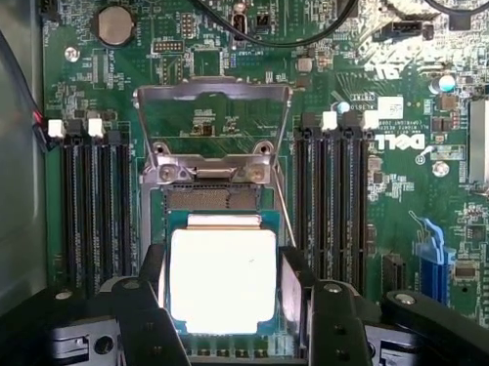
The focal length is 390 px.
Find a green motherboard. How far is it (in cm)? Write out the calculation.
Location: (392, 61)
Edges: (56, 149), (481, 149)
Size in the image = 481 - 56 = 425 px
Real size: about 22.1 cm
Distance = focal length * real size / size in the image = 390 * 22.1 / 425 = 20.3 cm
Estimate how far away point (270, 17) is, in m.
0.19
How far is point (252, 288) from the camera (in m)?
0.14
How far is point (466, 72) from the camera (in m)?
0.20
